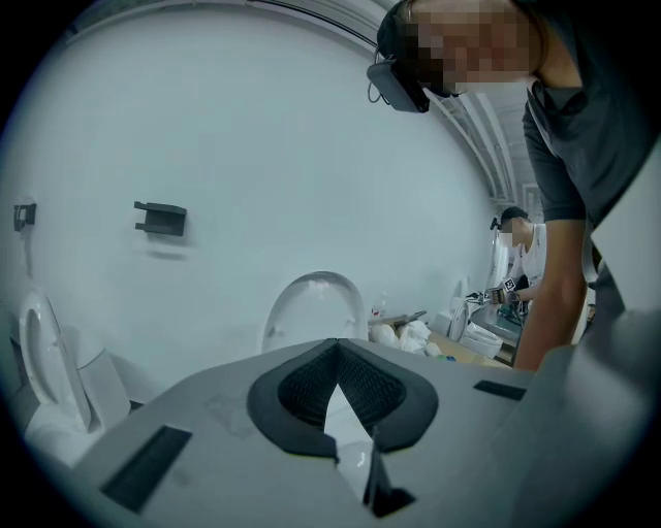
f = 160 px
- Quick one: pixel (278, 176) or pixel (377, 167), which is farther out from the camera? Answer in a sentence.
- Given pixel (377, 167) and pixel (278, 176), the farther one from the lens is pixel (377, 167).
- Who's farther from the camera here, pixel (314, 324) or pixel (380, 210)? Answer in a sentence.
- Of pixel (314, 324) and pixel (380, 210), the one sitting further away is pixel (380, 210).
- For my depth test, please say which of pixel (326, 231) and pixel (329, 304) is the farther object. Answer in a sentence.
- Of pixel (326, 231) and pixel (329, 304), the one with the larger depth is pixel (326, 231).
